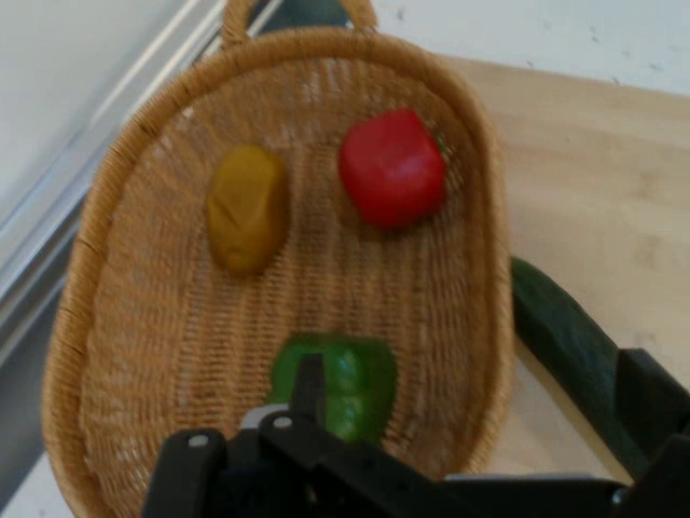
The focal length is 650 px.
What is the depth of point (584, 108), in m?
0.478
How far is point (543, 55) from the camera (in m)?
0.516
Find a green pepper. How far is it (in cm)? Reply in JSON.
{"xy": [350, 372], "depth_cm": 33.2}
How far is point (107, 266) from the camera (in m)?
0.429
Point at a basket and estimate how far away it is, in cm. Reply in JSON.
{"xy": [109, 357], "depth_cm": 41.7}
